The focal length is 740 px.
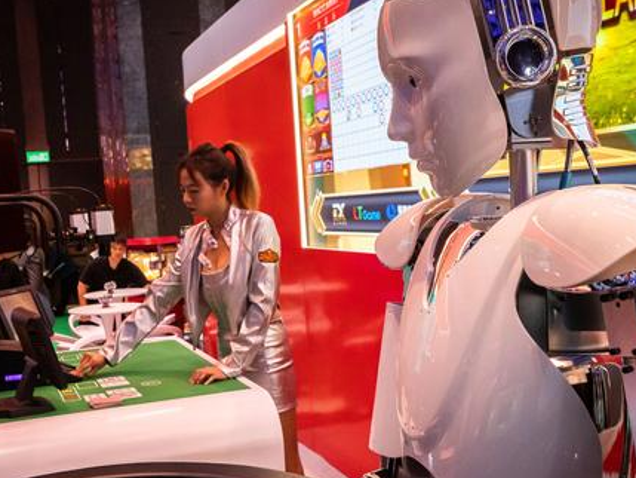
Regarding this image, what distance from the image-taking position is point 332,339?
3903mm

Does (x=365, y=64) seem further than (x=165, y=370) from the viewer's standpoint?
Yes

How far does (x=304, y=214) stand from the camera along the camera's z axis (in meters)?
4.25

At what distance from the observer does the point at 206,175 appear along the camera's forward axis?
8.56 ft

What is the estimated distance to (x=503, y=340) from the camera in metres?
0.87

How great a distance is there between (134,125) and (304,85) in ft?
25.1

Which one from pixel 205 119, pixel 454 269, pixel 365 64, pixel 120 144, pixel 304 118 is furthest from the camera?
pixel 120 144

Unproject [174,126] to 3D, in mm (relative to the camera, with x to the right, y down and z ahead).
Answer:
(-2142, -1659, 11070)

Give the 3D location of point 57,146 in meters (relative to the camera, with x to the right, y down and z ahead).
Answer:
(-3.98, -1.41, 11.25)

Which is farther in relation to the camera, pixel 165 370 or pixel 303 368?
pixel 303 368

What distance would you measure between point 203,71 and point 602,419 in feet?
17.9

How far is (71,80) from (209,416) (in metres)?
10.3

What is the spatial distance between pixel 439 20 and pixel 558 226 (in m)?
0.35

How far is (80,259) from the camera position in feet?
34.5

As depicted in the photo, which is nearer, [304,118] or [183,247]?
[183,247]

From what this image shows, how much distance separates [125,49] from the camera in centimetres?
1102

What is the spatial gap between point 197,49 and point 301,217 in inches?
101

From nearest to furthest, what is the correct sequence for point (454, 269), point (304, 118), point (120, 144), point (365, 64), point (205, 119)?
point (454, 269)
point (365, 64)
point (304, 118)
point (205, 119)
point (120, 144)

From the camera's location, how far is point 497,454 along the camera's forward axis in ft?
2.83

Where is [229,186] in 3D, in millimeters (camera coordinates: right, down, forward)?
(-327, -192, 2726)

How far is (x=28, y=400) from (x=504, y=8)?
1.56 m

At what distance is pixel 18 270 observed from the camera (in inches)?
164

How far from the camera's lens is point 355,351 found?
12.0ft
